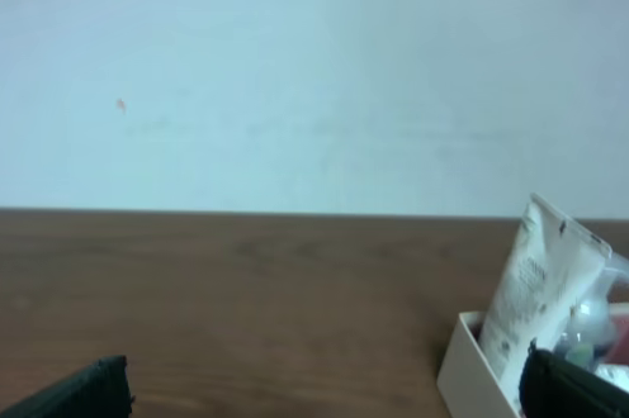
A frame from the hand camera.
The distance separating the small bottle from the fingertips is 0.319m.
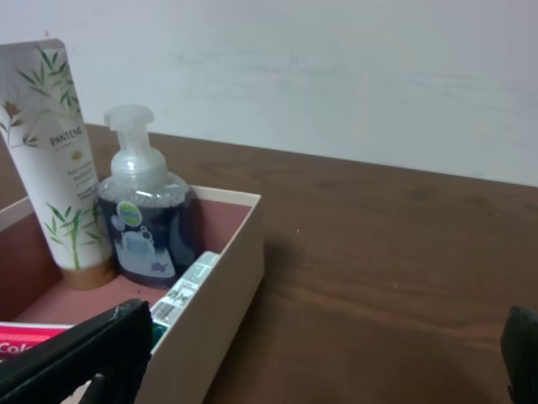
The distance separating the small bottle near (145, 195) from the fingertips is 0.245m.
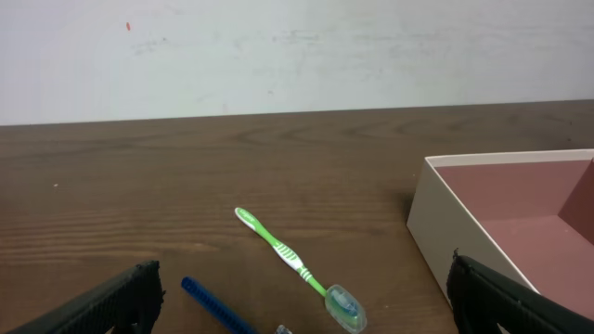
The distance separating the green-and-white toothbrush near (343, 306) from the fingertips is 0.164m.
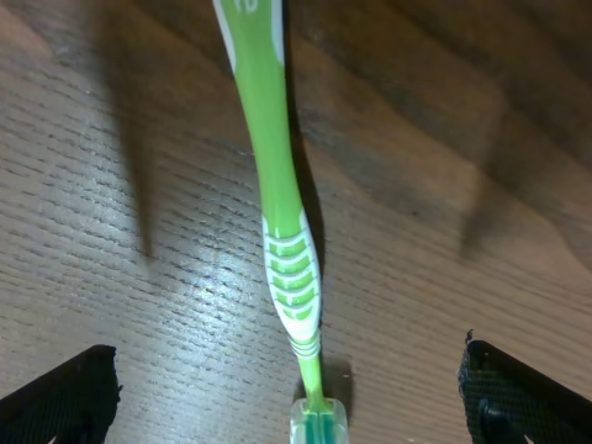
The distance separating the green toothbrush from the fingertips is 0.075m.
